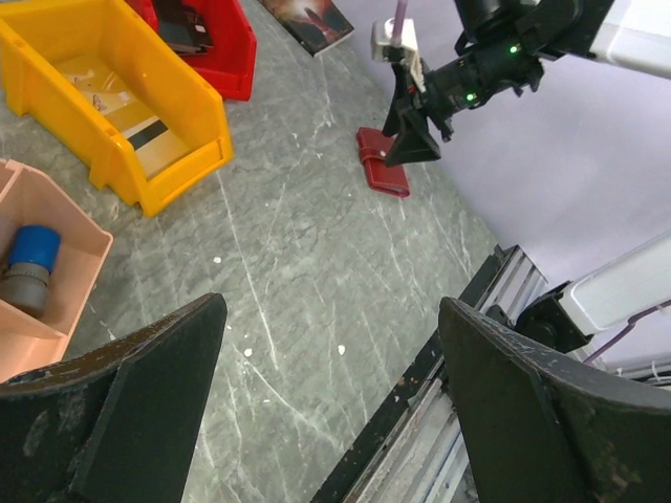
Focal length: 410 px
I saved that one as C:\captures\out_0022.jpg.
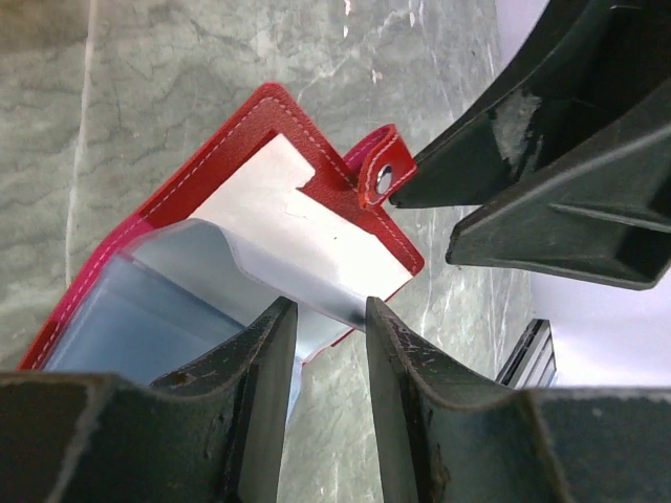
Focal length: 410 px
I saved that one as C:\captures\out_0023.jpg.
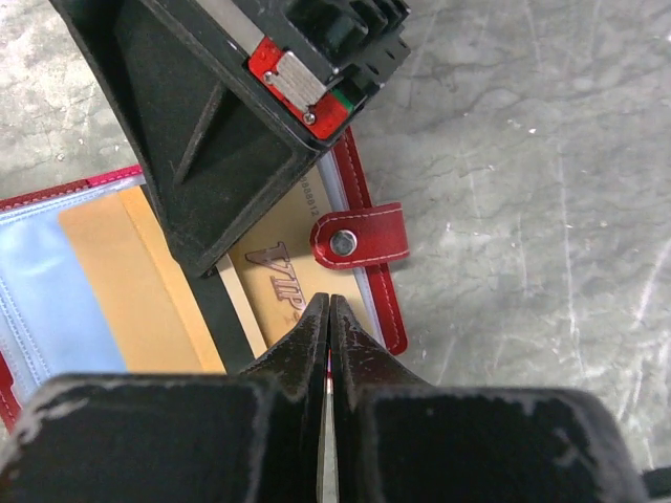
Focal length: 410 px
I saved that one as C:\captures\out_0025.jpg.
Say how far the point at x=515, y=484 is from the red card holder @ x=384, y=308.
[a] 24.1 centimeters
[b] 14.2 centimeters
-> [b] 14.2 centimeters
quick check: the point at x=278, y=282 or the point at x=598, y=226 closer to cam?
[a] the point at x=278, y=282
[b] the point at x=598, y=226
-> [a] the point at x=278, y=282
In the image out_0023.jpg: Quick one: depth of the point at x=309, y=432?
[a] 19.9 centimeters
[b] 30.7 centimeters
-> [a] 19.9 centimeters
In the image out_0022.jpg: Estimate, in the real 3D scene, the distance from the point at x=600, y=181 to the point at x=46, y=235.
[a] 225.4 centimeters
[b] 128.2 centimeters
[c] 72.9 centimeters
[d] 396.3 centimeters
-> [c] 72.9 centimeters
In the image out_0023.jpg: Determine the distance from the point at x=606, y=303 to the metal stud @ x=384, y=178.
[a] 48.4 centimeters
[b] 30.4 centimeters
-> [a] 48.4 centimeters
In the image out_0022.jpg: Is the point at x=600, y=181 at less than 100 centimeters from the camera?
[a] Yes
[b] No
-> [a] Yes
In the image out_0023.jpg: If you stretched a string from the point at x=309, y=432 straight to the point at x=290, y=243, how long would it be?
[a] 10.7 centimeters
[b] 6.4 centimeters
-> [a] 10.7 centimeters
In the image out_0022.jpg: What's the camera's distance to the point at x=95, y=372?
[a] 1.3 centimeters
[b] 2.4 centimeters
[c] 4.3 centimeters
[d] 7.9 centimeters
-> [d] 7.9 centimeters
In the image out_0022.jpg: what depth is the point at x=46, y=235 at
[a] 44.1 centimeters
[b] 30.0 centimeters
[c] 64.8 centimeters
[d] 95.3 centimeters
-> [b] 30.0 centimeters
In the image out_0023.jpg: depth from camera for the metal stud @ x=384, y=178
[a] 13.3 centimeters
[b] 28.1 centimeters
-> [a] 13.3 centimeters
